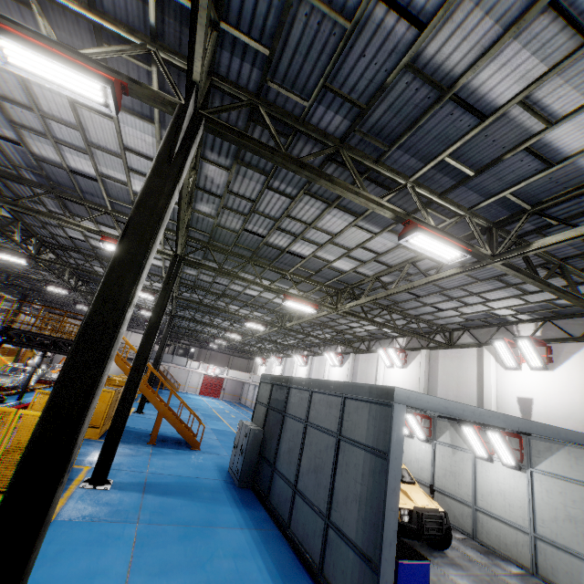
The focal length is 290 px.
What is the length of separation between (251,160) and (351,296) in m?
9.07

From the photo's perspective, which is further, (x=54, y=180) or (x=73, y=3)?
(x=54, y=180)

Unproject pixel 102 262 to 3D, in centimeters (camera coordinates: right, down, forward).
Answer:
(-1197, -187, 1845)

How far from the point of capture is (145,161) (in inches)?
324

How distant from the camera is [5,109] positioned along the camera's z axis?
24.3ft

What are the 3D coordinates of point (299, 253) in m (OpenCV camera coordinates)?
(0.31, -1.55, 11.68)

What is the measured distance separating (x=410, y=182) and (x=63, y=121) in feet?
28.5

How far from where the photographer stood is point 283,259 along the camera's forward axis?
12.6 metres

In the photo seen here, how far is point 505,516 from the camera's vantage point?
10.3 metres

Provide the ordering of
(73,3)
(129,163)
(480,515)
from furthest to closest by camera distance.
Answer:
(480,515) > (129,163) > (73,3)

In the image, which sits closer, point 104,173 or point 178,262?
point 104,173

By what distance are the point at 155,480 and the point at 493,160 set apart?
14.0 metres

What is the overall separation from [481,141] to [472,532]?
1347 cm

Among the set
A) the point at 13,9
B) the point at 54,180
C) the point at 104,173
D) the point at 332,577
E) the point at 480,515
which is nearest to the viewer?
the point at 13,9

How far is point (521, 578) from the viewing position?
28.2 feet

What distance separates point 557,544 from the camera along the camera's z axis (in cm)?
883

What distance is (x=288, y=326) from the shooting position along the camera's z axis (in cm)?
1966

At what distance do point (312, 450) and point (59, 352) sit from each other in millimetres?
13461

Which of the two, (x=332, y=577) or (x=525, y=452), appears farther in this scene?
(x=525, y=452)

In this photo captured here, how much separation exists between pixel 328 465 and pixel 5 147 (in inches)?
524

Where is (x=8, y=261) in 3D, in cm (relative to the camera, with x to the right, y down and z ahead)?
(-2130, -230, 2195)

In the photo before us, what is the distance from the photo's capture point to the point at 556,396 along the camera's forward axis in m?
11.5

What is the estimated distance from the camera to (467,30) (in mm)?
4090
